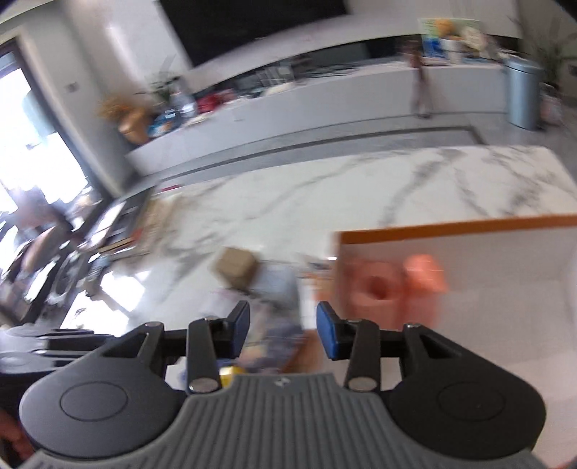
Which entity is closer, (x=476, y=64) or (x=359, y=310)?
(x=359, y=310)

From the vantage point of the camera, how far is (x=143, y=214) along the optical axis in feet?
2.034

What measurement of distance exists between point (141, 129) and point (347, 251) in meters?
2.445

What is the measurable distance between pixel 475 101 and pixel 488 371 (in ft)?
5.910

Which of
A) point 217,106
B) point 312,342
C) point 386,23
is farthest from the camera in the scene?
point 217,106

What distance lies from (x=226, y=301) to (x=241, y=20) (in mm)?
1798

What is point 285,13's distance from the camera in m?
1.218

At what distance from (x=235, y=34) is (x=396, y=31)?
104.3 cm

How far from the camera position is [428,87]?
123.1cm

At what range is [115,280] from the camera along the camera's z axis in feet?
1.804

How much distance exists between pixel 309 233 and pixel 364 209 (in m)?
0.098

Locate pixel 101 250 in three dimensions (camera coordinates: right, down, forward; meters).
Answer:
(-0.467, 0.019, 0.574)

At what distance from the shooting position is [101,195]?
2.300 m

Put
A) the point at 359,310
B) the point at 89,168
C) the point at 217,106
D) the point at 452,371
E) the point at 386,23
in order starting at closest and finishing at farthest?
1. the point at 452,371
2. the point at 359,310
3. the point at 386,23
4. the point at 217,106
5. the point at 89,168

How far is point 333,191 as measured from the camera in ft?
1.575

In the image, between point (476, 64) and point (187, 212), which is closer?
point (187, 212)

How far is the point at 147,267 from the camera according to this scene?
0.533m

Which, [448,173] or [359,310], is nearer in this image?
[359,310]

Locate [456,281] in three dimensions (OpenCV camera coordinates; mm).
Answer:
(193, 43, 258)

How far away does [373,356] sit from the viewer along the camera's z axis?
0.070m

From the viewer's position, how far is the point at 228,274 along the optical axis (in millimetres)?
348

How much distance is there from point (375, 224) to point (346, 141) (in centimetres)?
118.9

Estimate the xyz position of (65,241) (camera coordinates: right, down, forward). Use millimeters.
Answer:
(-1517, -8, 1421)
